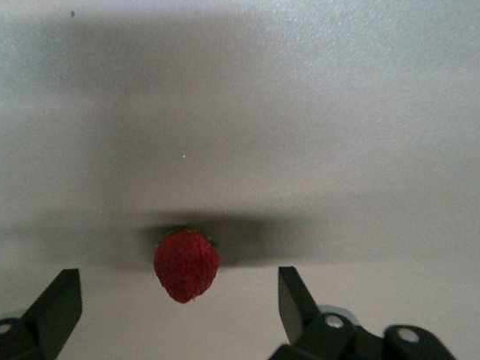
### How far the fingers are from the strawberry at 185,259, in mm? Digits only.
15

